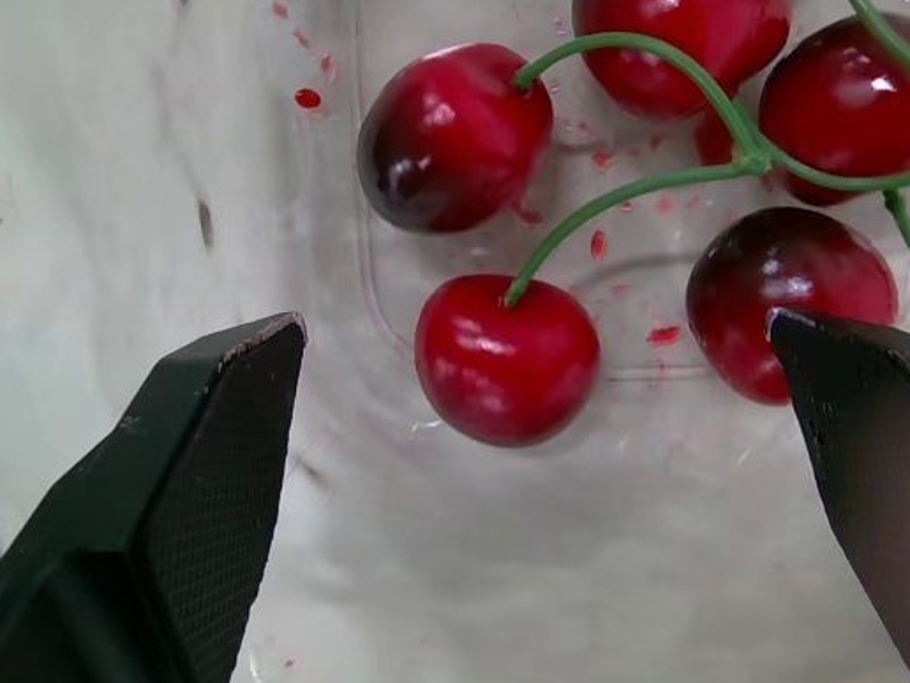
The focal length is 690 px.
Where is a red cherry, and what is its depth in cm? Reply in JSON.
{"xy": [508, 373], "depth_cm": 10.9}
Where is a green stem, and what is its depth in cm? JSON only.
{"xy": [893, 200], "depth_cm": 10.8}
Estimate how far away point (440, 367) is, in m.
0.11
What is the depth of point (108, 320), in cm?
13.7
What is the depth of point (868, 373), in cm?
7.7
